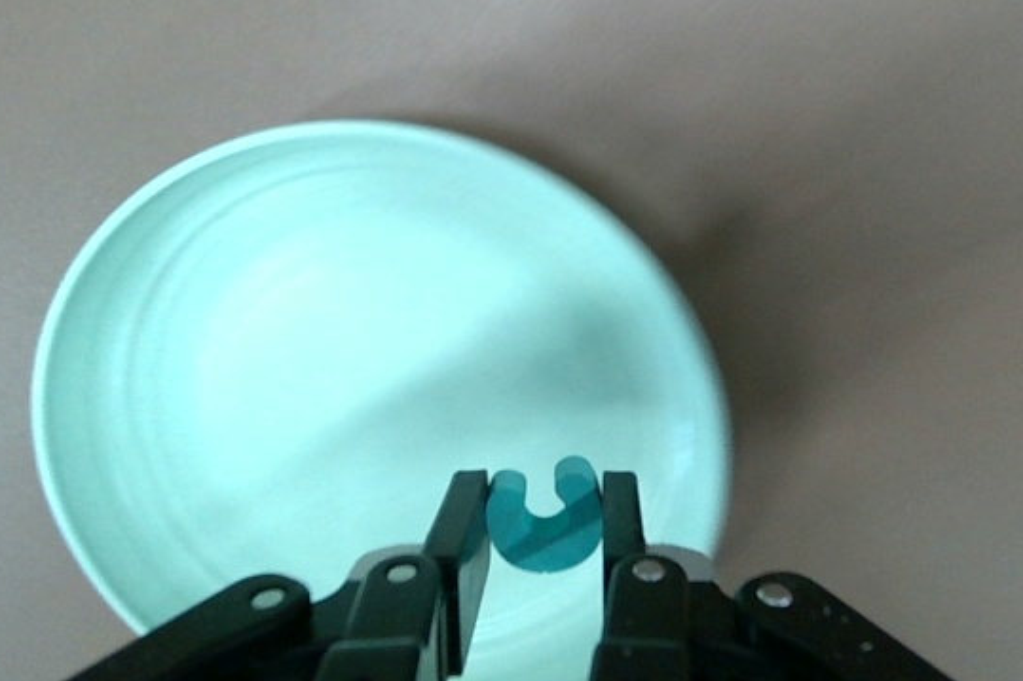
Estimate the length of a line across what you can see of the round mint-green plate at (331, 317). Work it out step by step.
True span: about 18.8 cm
Opposite edges: (33, 403), (689, 312)
Span in pixels = sqrt((689 - 33)^2 + (403 - 312)^2) = 662 px
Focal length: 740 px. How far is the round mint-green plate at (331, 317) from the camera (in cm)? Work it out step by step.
Depth = focal length * true span / span in pixels = 740 * 18.8 / 662 = 21.0 cm
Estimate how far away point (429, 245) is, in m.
0.216
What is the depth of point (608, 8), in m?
0.204
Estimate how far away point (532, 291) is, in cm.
21.9
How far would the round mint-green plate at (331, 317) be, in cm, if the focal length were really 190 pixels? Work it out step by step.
Depth = focal length * true span / span in pixels = 190 * 18.8 / 662 = 5.4 cm
